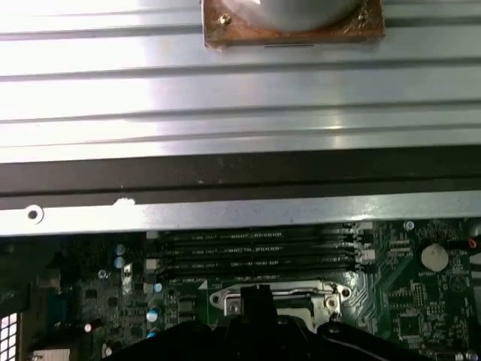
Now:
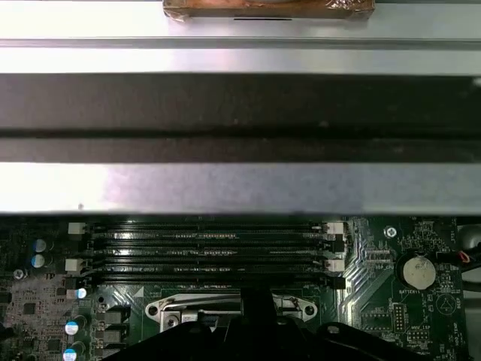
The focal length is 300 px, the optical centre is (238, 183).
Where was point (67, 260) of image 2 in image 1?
[147, 260]
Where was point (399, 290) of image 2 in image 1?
[418, 273]
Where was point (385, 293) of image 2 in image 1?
[407, 276]
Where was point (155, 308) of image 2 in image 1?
[218, 297]
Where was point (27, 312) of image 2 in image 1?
[111, 305]
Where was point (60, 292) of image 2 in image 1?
[137, 287]
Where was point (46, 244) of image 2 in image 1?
[125, 248]
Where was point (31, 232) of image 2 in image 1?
[111, 239]
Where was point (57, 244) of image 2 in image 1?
[132, 248]
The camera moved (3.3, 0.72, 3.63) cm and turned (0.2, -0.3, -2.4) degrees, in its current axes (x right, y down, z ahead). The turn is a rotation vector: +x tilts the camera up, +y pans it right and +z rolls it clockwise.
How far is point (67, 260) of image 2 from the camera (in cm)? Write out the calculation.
Match in image 1: (147, 260)
Lens distortion: small
Corrected for the turn = (147, 260) rotated by (-0.2, 0.3, 2.4) degrees = (145, 257)
Disparity in x = 145 − 67 = 78 px
Pixels from centre = 145 − 238 = -93 px
Depth = (focal length × move right − pixels from centre × move ahead) / disparity = (300 × 3.3 − (-93) × 3.63) / 78 = (990 − (-337.59)) / 78 = 1327.59 / 78 = 17.0 cm
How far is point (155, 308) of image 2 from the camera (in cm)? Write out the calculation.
Match in image 1: (218, 297)
Lens distortion: small
Corrected for the turn = (218, 297) rotated by (-0.2, 0.3, 2.4) degrees = (215, 297)
Disparity in x = 215 − 155 = 60 px
Pixels from centre = 215 − 238 = -23 px
Depth = (focal length × move right − pixels from centre × move ahead) / disparity = (300 × 3.3 − (-23) × 3.63) / 60 = (990 − (-83.49)) / 60 = 1073.49 / 60 = 17.9 cm
